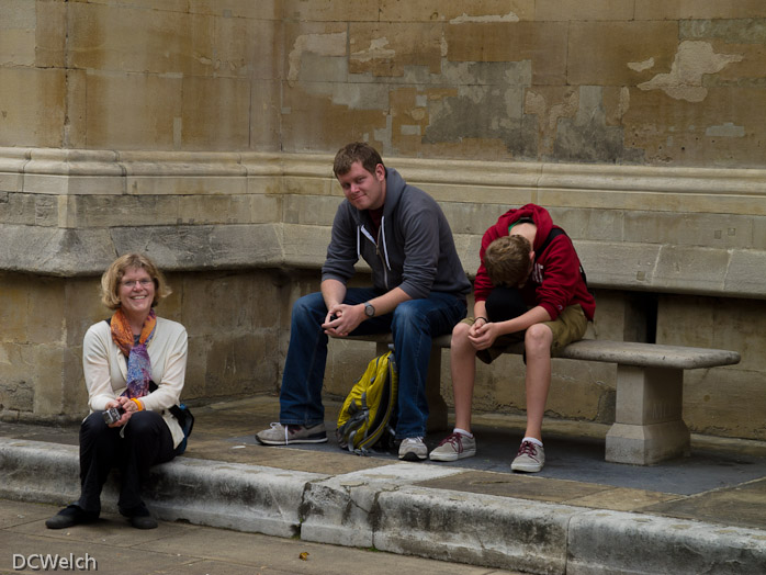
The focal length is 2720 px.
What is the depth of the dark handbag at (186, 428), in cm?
1231.2
